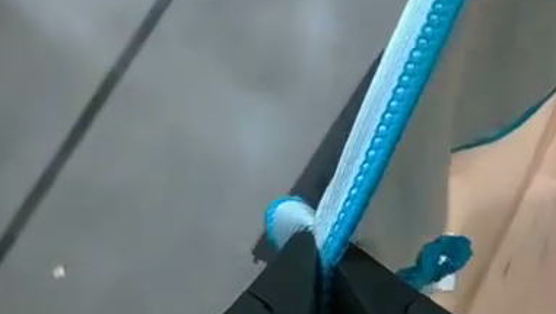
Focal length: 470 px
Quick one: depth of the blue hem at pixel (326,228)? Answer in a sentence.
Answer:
The blue hem at pixel (326,228) lies at roughly 4 inches from the camera.
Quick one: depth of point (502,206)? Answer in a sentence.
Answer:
Point (502,206) lies at roughly 16 inches from the camera.
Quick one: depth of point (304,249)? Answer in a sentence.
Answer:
Point (304,249) lies at roughly 4 inches from the camera.
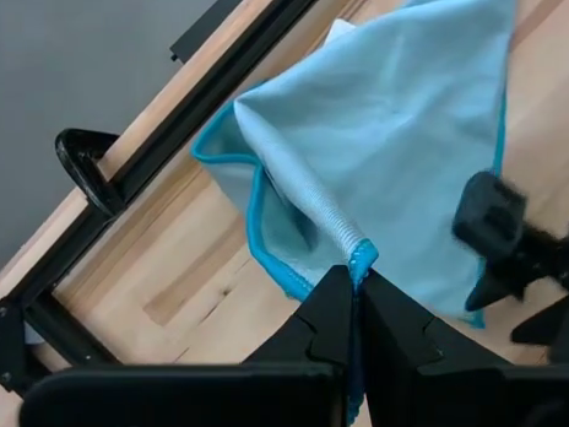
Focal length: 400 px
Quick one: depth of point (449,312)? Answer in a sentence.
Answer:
Point (449,312) lies at roughly 12 inches from the camera.
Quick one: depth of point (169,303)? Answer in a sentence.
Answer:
Point (169,303) lies at roughly 14 inches from the camera.
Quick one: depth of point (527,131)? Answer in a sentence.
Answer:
Point (527,131) lies at roughly 12 inches from the camera.
